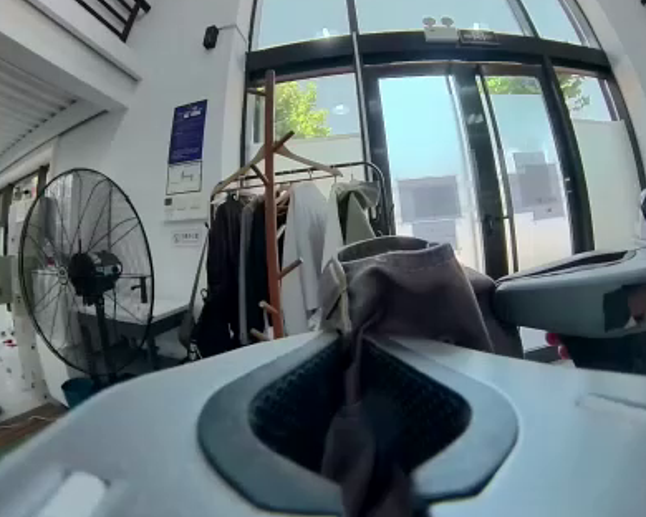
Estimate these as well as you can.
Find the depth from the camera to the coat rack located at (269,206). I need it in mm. 723 mm.
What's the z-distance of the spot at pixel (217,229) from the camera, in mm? 1178 mm.
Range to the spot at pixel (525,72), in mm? 1296 mm.
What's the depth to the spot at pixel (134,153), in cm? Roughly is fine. 157 cm.
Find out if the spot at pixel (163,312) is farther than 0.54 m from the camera Yes.
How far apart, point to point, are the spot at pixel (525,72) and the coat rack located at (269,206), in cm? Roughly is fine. 234 cm.
